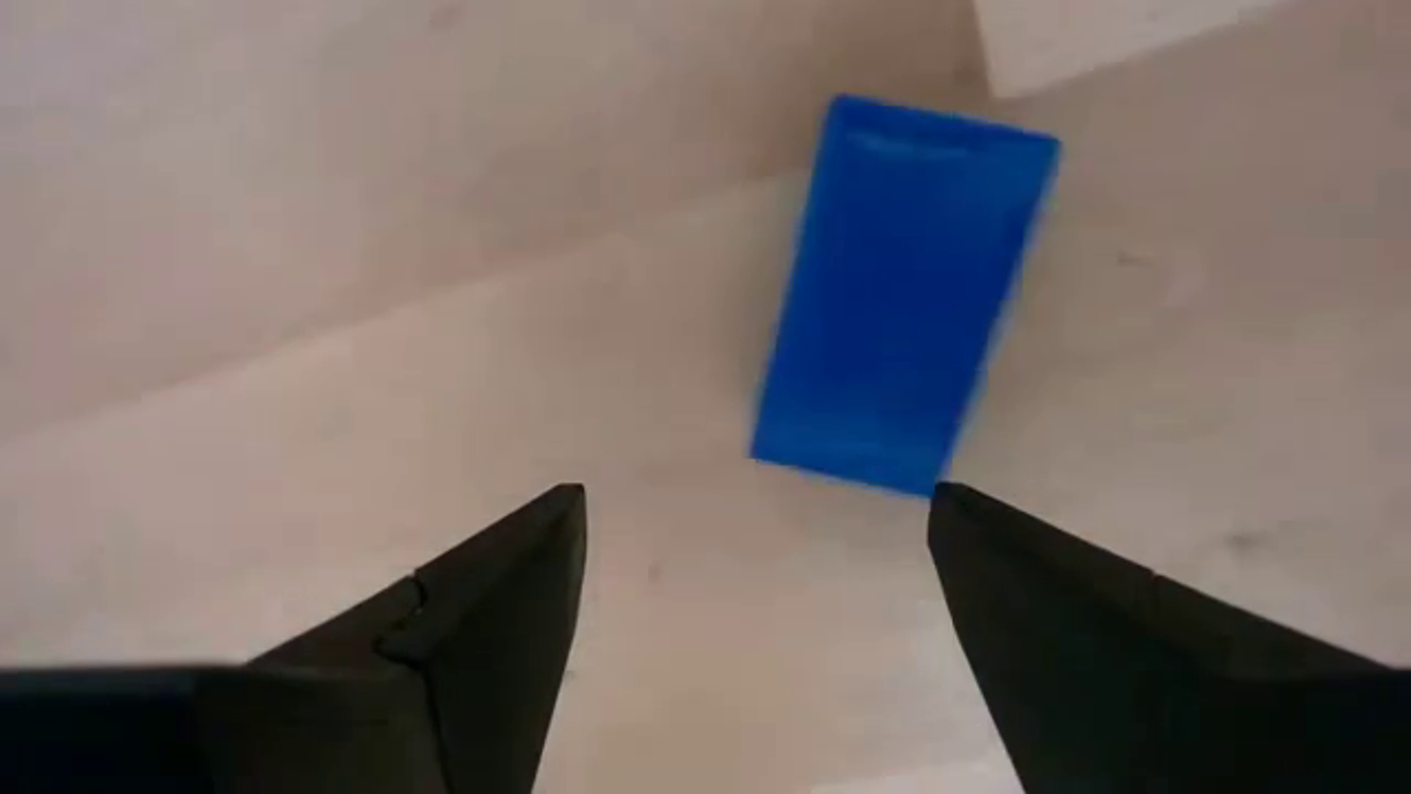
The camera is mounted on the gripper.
**Question:** Teleop here, how wide is the blue block so I can set the jaws?
1) 4.5 centimeters 2) 3.2 centimeters
**Answer:** 2)

**Question:** What's your best estimate of how long the blue block is?
1) 8.7 centimeters 2) 5.9 centimeters 3) 4.0 centimeters 4) 12.7 centimeters
**Answer:** 2)

**Question:** What distance is the blue block from the camera at?
1) 10.4 centimeters 2) 6.3 centimeters
**Answer:** 1)

